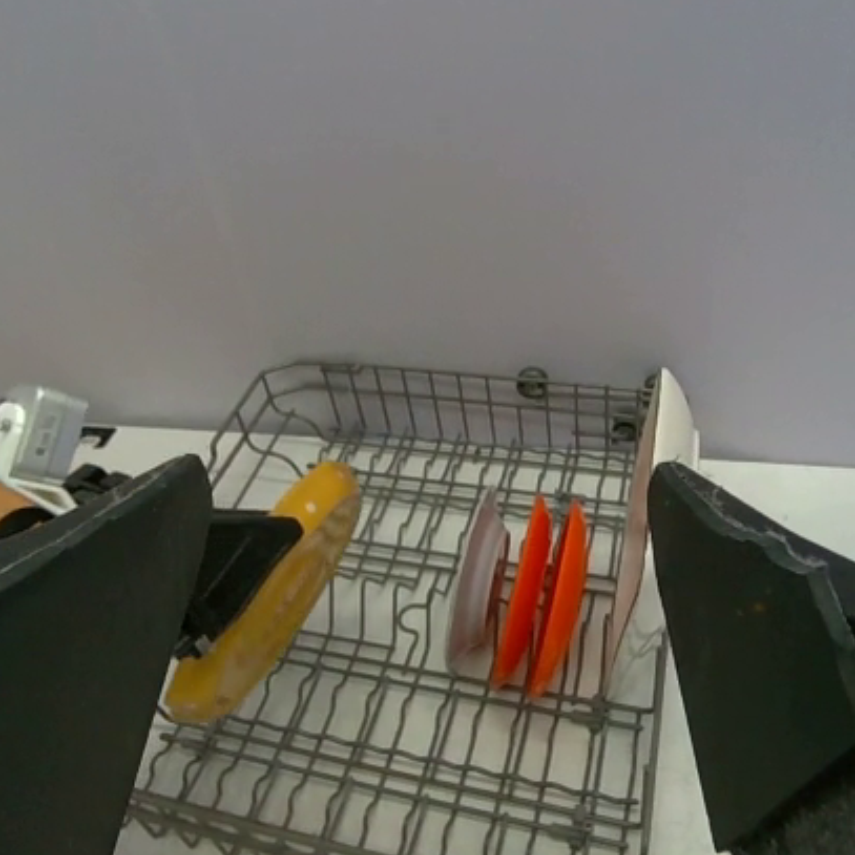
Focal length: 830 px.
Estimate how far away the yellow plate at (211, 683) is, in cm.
48.7
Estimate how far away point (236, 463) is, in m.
0.885
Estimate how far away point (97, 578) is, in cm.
10.5
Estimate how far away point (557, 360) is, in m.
0.783
